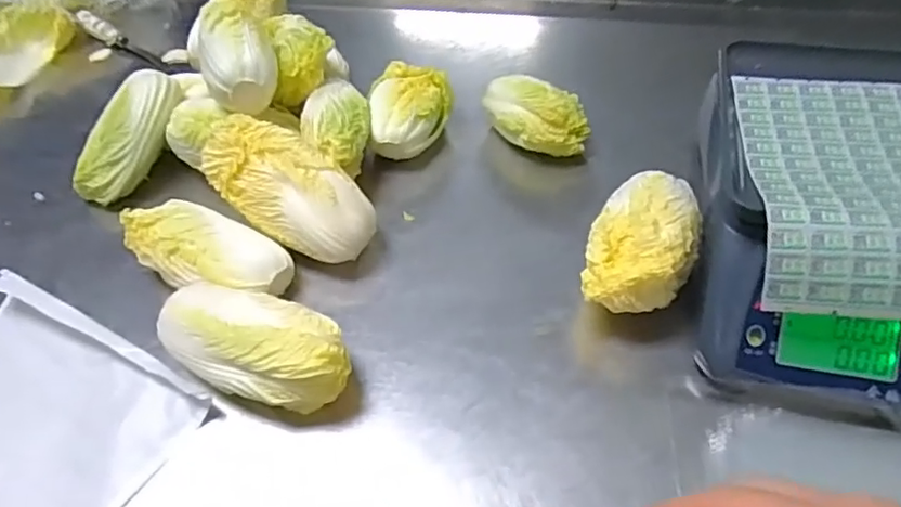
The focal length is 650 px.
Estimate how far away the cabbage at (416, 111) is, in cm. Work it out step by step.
Endpoints: (403, 61), (403, 160)
Real size ≈ 11.9 cm
Size in pixels = 160 − 61 = 99 px
Depth = focal length × real size / size in pixels = 650 × 11.9 / 99 = 78.1 cm
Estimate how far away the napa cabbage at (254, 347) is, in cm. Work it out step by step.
Endpoints: (157, 317), (351, 373)
Real size ≈ 17.7 cm
Size in pixels = √((351 − 157)² + (373 − 317)²) = 202 px
Depth = focal length × real size / size in pixels = 650 × 17.7 / 202 = 57.0 cm
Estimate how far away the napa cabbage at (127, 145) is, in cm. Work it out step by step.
Endpoints: (164, 72), (87, 201)
Real size ≈ 17.3 cm
Size in pixels = √((164 − 87)² + (201 − 72)²) = 150 px
Depth = focal length × real size / size in pixels = 650 × 17.3 / 150 = 75.0 cm
